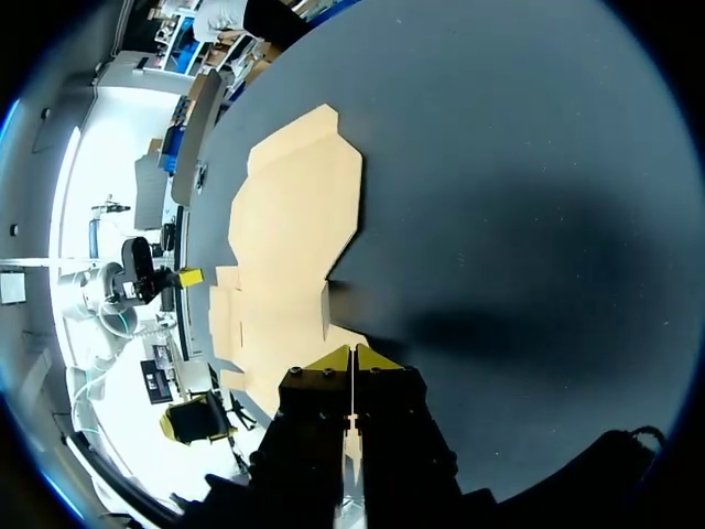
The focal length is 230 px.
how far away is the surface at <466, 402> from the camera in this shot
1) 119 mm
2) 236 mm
1)

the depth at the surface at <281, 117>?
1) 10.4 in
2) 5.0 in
1)

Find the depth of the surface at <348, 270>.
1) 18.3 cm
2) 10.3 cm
1)

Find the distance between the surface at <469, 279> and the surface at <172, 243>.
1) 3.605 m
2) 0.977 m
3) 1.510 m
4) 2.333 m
3)

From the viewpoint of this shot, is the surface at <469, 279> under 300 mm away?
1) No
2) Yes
2)

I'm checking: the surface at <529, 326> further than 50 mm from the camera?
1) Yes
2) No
1)

